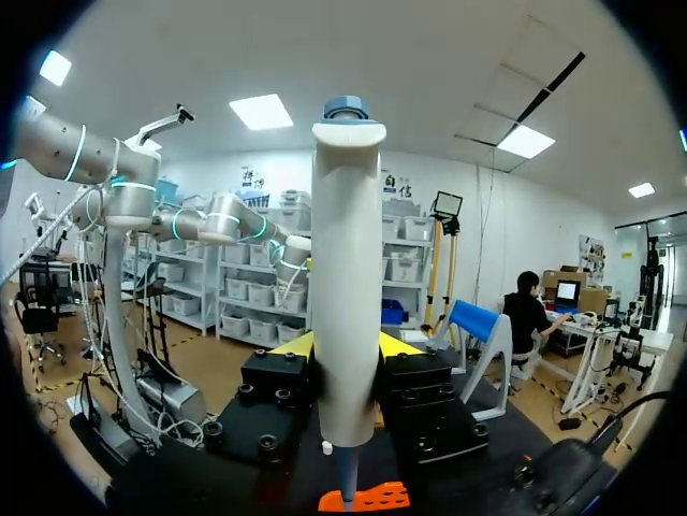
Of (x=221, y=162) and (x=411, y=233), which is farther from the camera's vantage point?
(x=221, y=162)

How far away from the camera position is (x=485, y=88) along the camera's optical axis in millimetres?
1270

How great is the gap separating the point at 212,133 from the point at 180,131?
515 millimetres

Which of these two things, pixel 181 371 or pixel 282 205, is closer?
pixel 181 371

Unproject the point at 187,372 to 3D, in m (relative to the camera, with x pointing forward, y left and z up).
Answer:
(1.404, 1.414, -1.064)

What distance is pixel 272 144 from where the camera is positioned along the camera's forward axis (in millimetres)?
2823

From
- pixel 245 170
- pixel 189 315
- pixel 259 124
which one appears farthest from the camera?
pixel 245 170

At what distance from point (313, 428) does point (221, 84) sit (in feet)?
8.25

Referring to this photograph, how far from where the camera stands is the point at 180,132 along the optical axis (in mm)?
2211

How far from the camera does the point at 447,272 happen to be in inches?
103.68

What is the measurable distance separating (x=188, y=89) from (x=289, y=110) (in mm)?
1174

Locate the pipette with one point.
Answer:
(346, 247)

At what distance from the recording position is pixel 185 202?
2.62m

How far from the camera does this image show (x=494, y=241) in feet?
8.67

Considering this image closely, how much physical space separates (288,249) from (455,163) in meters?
2.90

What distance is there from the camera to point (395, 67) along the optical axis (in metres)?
1.31

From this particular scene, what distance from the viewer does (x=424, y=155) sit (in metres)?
2.77

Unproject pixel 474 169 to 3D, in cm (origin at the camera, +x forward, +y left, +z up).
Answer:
(271.3, -180.7, 116.8)
